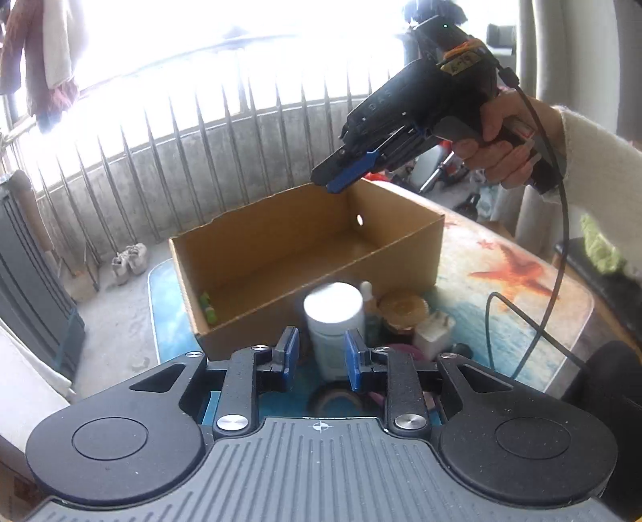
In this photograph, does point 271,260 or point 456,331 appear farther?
point 271,260

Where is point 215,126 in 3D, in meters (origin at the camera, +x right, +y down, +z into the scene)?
(-0.652, -0.824, 1.574)

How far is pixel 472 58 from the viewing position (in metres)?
0.157

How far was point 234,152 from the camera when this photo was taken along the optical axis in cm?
171.7

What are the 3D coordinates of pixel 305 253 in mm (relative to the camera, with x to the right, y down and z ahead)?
(-37, -21, 598)

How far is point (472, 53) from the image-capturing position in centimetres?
15.5

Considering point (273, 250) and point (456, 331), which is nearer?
point (456, 331)

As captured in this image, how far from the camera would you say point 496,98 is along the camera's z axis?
0.577ft

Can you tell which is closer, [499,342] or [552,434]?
[552,434]

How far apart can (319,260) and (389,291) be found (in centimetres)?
20.0

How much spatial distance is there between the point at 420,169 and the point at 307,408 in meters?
1.066

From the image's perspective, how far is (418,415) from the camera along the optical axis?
2.45 inches

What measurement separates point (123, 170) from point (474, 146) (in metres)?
1.889

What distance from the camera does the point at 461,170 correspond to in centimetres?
112.4

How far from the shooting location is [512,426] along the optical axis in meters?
0.051

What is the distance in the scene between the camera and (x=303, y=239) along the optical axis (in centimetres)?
59.1

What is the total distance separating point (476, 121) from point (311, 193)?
1.275 feet

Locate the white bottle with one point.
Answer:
(334, 321)
